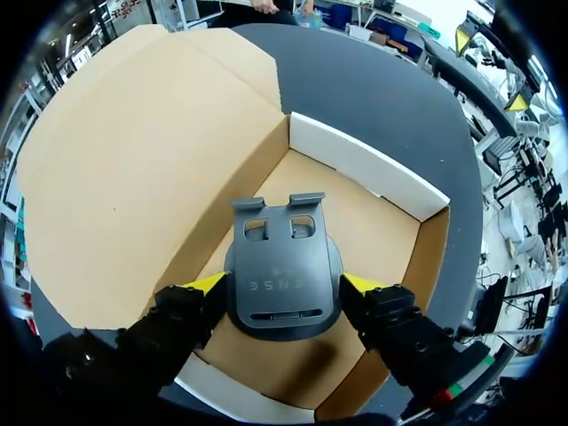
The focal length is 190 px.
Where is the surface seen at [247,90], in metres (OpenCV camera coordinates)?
(-0.027, -0.082, 0.110)

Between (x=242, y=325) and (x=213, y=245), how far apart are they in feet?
0.187

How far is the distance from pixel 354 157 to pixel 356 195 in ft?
0.103

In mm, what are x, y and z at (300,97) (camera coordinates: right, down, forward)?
(17, -127, 187)

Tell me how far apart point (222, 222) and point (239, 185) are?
0.026 meters

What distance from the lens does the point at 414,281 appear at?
103 mm

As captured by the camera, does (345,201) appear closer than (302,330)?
No

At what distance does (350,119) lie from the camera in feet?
0.574

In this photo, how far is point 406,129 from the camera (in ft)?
0.574

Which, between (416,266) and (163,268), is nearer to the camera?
(163,268)

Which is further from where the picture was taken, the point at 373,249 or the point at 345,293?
the point at 373,249

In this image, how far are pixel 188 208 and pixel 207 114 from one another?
58 millimetres

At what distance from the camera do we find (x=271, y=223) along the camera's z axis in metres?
0.107

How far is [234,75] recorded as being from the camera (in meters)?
0.105

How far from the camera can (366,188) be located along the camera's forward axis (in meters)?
0.142

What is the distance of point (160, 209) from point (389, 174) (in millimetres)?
145

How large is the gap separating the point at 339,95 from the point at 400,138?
8.9 cm

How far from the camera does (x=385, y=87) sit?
0.210m

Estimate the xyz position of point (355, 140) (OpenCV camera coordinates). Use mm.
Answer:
(47, -45, 114)

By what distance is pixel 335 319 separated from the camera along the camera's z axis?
4.07 inches

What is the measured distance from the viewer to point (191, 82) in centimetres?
9.2
